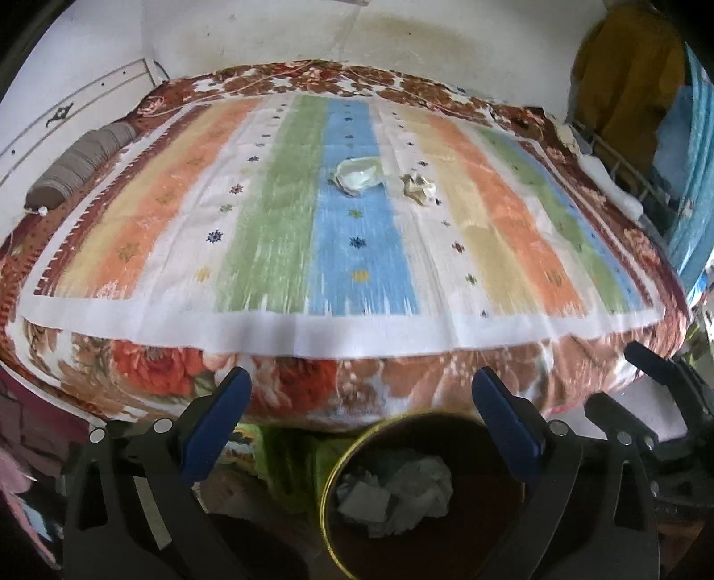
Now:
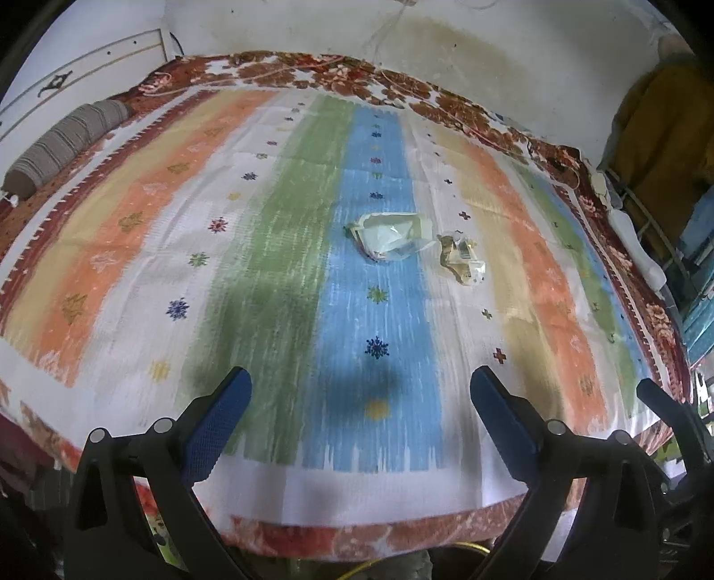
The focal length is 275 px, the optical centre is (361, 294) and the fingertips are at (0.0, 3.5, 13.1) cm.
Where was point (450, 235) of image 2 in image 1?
[407, 173]
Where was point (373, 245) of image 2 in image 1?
[350, 185]
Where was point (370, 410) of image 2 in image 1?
[356, 277]
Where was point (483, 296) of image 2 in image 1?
[442, 213]
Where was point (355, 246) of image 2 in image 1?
[337, 189]
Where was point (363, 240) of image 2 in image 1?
[342, 184]
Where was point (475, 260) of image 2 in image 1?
[426, 185]
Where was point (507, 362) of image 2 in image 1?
[465, 252]
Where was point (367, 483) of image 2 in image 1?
[358, 323]
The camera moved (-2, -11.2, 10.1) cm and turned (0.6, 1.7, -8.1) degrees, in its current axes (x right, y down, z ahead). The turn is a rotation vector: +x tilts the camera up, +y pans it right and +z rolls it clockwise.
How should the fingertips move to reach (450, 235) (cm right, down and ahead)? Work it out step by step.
Match in image 1: (407, 173)
Lens distortion: too large to triangulate
Estimated depth ≈ 34.1 cm
Right of the camera ≈ 11.6 cm
Down from the camera ≈ -7.8 cm
From the fingertips = (right, down, depth) - fingertips = (11.6, -7.8, 34.1) - (0.0, 3.5, 13.1) = (11.6, -11.3, 21.0) cm
Between the fingers? no
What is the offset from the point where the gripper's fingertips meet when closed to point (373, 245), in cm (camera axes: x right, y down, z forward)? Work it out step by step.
Match in image 1: (350, 185)
Lens distortion: too large to triangulate
Estimated depth ≈ 30.7 cm
Right of the camera = (x - centre x) × depth / focal length = (373 - 361) × 30.7 / 275 = 1.3 cm
Down from the camera = (y - centre y) × depth / focal length = (245 - 294) × 30.7 / 275 = -5.5 cm
From the fingertips = (right, down, depth) - fingertips = (1.3, -5.5, 30.7) - (0.0, 3.5, 13.1) = (1.3, -9.0, 17.6) cm
Between the fingers? no
